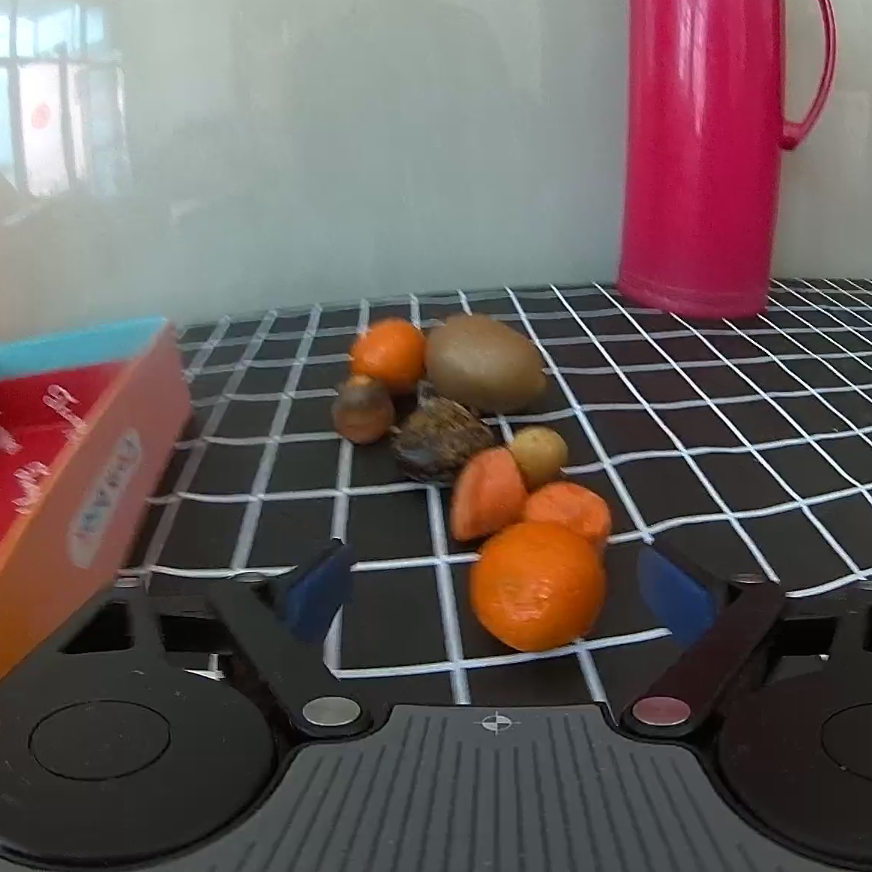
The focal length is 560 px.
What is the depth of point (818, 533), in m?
0.203
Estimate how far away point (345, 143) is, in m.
0.418
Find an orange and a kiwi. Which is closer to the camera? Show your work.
Orange: at (536, 584), depth ≈ 14.8 cm
Kiwi: at (487, 367), depth ≈ 26.8 cm
Comparison: 14.8 < 26.8
Closer to the camera: orange
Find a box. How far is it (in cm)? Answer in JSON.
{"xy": [31, 456], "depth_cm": 24.3}
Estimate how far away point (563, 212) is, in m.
0.477
